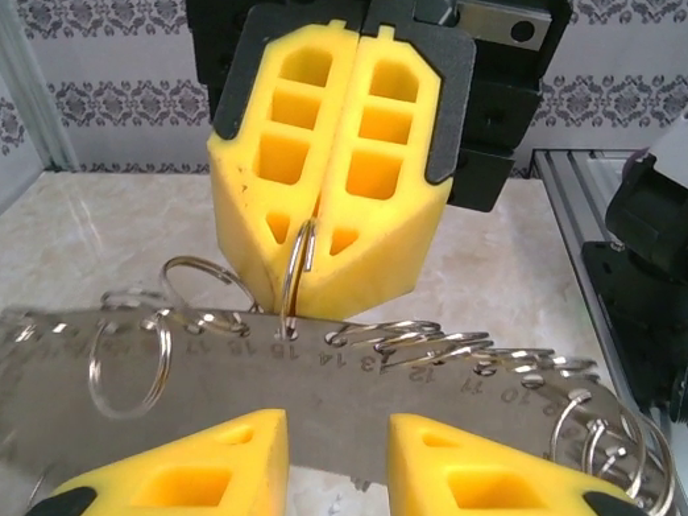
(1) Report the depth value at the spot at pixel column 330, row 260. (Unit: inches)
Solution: 3.8 inches
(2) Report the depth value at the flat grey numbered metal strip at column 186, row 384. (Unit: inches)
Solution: 4.1 inches
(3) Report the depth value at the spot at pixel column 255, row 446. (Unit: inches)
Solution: 3.0 inches
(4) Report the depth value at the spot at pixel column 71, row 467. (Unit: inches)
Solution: 4.2 inches
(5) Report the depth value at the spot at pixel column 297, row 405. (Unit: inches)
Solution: 4.1 inches
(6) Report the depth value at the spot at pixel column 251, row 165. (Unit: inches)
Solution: 4.0 inches
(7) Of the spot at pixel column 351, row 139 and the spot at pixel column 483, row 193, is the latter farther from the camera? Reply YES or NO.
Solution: YES
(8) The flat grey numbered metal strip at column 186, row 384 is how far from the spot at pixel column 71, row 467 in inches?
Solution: 1.2 inches
